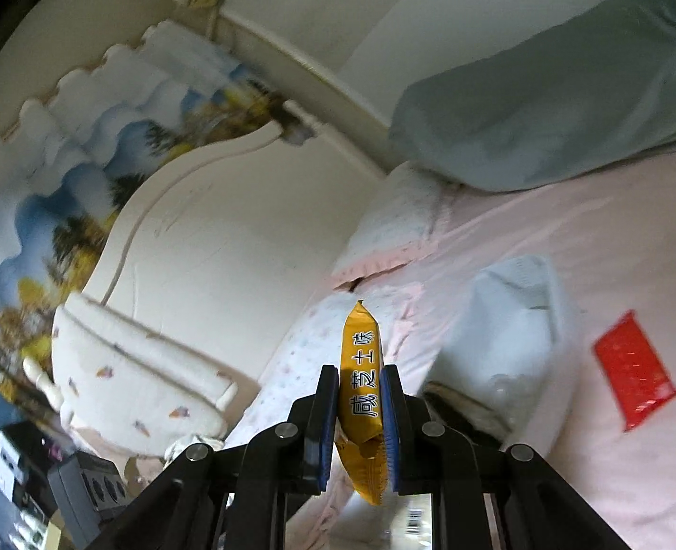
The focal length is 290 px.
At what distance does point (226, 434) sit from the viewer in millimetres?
589

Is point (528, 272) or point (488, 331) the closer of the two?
point (528, 272)

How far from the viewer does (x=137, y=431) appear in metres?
0.489

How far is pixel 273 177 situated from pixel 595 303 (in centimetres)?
98.6

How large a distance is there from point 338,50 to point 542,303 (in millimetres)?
1212

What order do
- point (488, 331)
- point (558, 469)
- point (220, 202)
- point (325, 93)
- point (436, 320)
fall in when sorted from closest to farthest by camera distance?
point (558, 469)
point (488, 331)
point (436, 320)
point (220, 202)
point (325, 93)

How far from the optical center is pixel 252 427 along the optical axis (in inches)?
20.77

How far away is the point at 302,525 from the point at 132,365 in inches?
19.60

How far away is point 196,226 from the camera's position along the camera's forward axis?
79.7 centimetres

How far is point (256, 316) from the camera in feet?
2.653

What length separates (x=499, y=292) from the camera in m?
0.312

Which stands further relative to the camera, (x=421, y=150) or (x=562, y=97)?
(x=421, y=150)

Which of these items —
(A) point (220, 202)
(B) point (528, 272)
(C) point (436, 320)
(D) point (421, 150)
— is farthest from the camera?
(A) point (220, 202)

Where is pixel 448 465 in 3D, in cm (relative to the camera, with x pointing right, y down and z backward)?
(2.6, 4.5, -5.5)

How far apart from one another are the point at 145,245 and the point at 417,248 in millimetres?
746

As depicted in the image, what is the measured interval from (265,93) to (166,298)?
991 mm

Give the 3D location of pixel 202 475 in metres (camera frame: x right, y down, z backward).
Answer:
(-0.034, 0.046, -0.052)

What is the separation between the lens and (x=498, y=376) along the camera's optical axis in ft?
0.919

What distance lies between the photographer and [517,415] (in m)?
0.230

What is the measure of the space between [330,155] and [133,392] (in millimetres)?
1088

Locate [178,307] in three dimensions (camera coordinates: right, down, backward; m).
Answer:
(-0.431, 0.077, -0.704)

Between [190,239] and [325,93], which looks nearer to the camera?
[190,239]

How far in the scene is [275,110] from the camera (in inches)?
43.84
